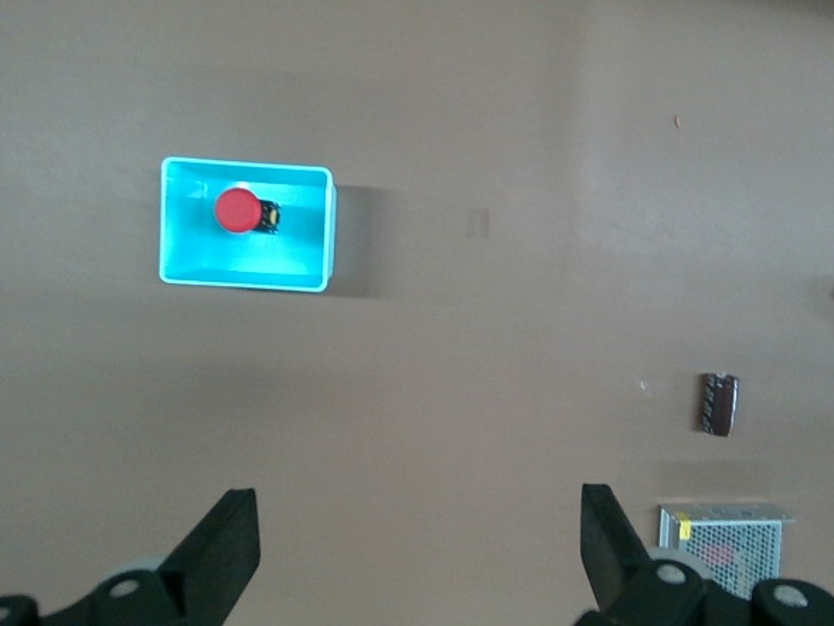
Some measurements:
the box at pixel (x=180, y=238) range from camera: 19.5 in.
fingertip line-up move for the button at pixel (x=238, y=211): 6.9 in left, 4.1 in up.
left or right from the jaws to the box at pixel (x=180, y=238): Left.
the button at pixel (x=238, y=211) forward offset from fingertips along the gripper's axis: 12.2 in.
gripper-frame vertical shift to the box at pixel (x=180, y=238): 3.2 in up.
